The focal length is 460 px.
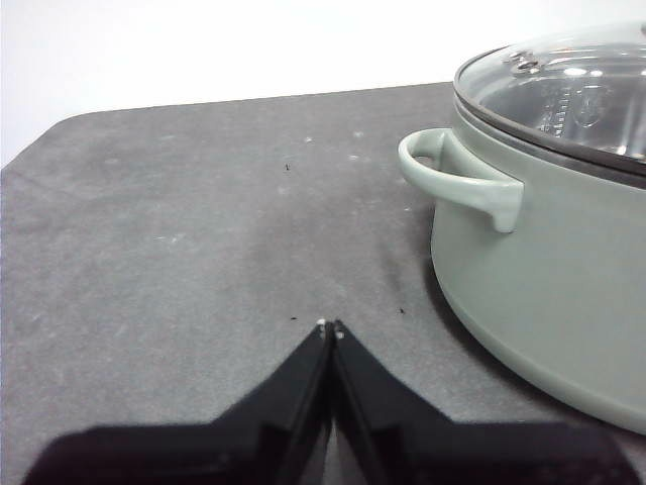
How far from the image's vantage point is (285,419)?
7.9cm

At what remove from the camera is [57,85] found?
695mm

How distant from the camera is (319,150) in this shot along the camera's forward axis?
548 mm

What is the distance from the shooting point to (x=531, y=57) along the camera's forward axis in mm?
308

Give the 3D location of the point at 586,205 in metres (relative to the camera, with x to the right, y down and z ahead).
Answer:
(0.097, -0.014, 0.175)

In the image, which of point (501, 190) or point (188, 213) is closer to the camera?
point (501, 190)

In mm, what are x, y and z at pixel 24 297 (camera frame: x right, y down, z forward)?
(-228, 41, 343)

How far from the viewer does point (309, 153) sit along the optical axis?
21.29 inches

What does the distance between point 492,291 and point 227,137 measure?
45.6 centimetres

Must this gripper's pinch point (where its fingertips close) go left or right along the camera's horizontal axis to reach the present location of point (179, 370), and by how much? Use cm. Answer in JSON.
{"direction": "left", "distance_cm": 9.1}

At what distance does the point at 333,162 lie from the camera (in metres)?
0.518

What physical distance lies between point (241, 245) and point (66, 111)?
1.685ft

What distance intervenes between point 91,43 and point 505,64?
24.42 inches

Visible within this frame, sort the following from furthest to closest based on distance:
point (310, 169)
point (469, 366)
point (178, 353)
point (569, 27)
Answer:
point (569, 27)
point (310, 169)
point (178, 353)
point (469, 366)

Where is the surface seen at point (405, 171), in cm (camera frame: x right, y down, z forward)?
(3.5, -3.4, 21.5)

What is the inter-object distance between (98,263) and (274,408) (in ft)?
1.123

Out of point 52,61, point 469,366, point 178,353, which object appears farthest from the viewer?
point 52,61

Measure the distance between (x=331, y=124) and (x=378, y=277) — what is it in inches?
13.12

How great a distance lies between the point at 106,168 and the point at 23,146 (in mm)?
308

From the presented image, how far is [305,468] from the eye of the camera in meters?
0.087

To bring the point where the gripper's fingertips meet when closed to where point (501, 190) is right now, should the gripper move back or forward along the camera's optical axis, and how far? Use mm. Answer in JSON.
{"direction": "forward", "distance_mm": 61}

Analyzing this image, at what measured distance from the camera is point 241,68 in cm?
71.6

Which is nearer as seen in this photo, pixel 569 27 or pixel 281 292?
pixel 281 292

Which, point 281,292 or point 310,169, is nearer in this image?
point 281,292

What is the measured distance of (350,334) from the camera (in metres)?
0.120

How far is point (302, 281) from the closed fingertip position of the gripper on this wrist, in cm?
21.0

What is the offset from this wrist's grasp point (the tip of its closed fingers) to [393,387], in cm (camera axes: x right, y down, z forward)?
(1.3, 0.2, -4.2)
